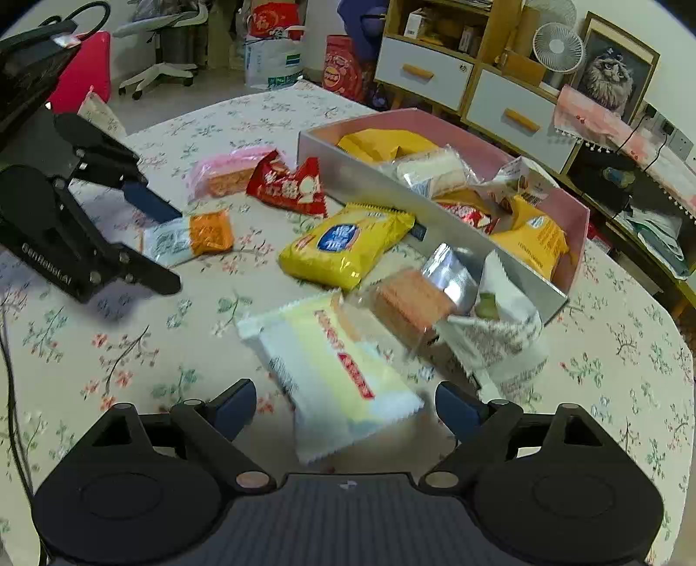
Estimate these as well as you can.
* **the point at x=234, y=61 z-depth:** 1.45 metres
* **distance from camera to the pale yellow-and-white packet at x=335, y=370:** 0.16 metres
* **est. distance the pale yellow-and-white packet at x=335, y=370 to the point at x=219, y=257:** 0.12 metres
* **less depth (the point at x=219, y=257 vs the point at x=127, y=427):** the point at x=127, y=427
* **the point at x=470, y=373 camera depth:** 0.15 metres
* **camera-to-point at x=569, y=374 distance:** 0.19 metres
